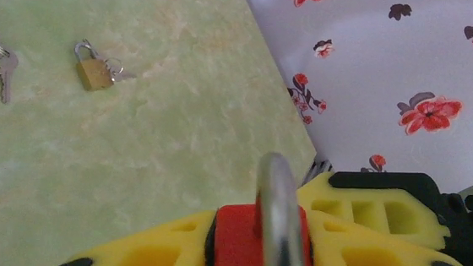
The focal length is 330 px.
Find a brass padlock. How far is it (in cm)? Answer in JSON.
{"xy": [95, 76], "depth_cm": 27.7}
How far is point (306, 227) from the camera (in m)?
0.075
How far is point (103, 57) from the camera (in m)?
0.303
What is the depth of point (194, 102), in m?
0.400
